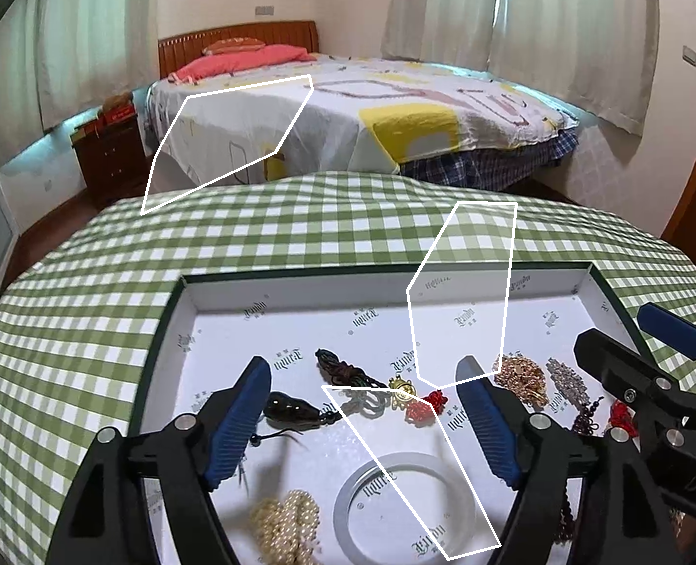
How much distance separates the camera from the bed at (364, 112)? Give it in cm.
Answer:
37.4
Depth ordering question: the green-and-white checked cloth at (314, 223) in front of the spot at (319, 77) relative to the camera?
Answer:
Yes.
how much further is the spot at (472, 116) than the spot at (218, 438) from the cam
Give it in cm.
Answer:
42.4
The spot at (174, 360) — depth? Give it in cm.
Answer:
16.3
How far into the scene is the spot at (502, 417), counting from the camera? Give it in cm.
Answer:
7.4
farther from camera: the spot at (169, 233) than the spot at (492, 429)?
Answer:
Yes.
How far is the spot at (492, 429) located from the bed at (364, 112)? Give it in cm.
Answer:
41.3
